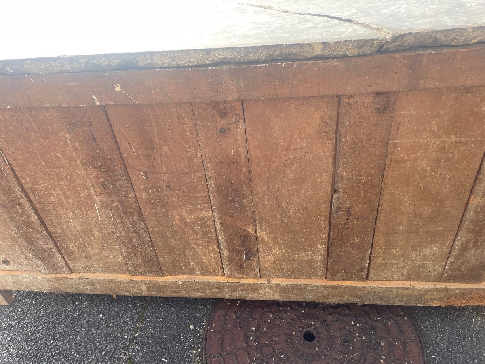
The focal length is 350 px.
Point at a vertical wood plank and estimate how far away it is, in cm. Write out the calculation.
Location: (357, 181)
Opposite edges: (344, 279), (370, 94)
Apparent span = sqrt((370 - 344)**2 + (279 - 94)**2) = 187 px
Real span ~ 46.0 cm
Distance = focal length * real span / apparent span = 350 * 46.0 / 187 = 86.1 cm
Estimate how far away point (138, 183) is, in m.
0.939
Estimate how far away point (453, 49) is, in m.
0.706
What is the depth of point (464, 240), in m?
0.941
